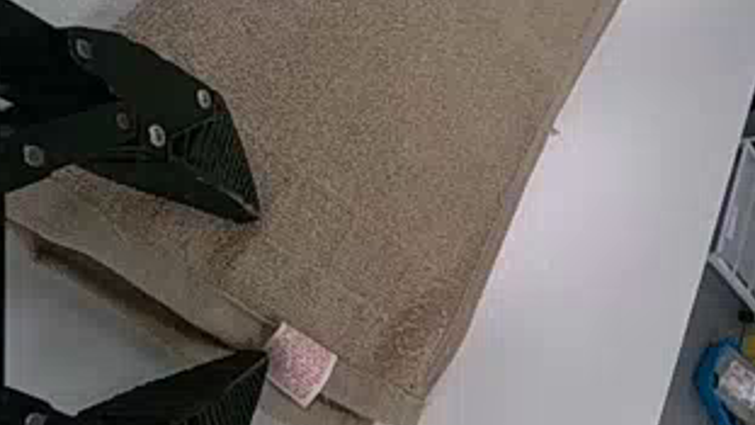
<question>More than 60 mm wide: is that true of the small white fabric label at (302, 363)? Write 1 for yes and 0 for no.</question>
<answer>0</answer>
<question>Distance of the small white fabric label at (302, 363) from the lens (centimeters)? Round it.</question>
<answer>about 19 cm</answer>
